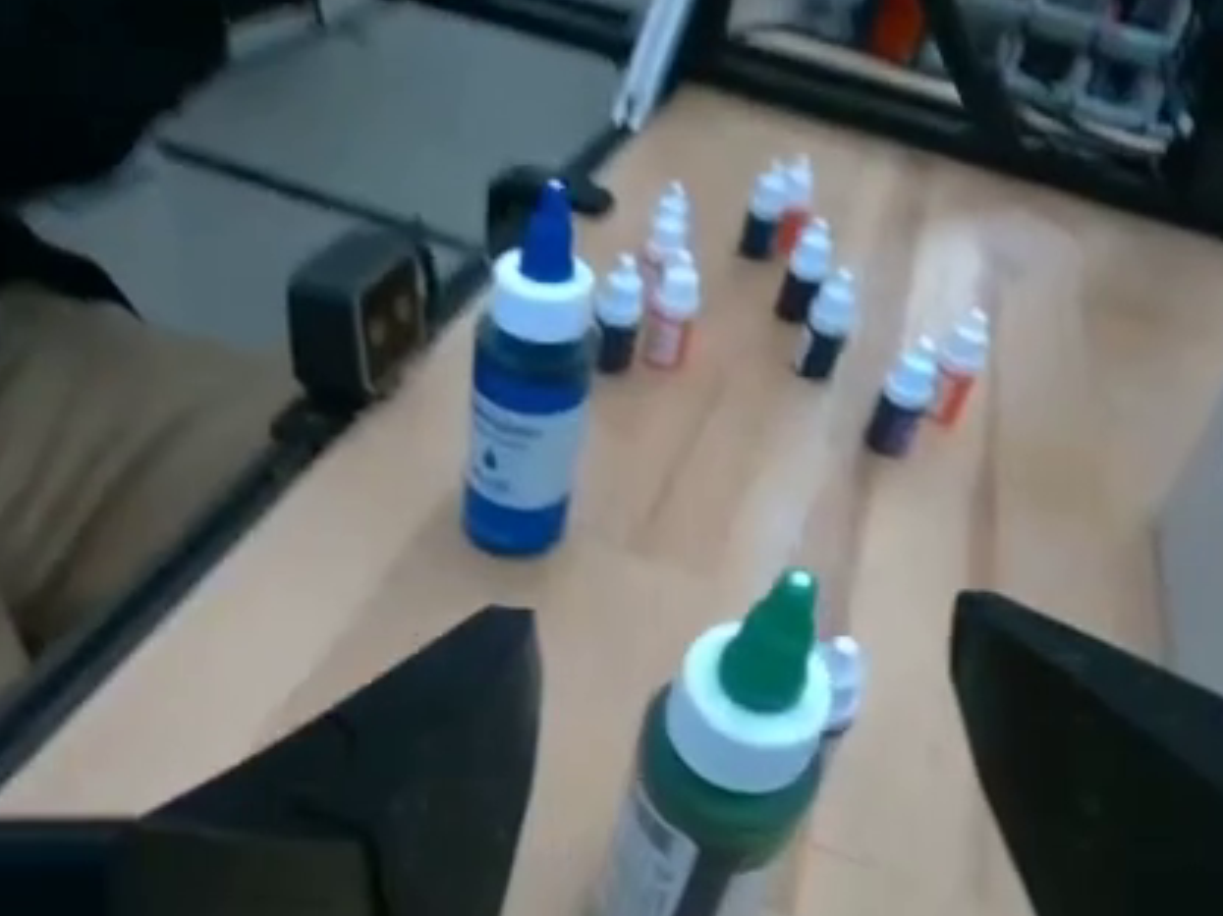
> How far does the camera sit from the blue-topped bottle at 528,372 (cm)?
~26.3 cm.
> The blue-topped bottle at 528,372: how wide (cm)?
~3.3 cm.
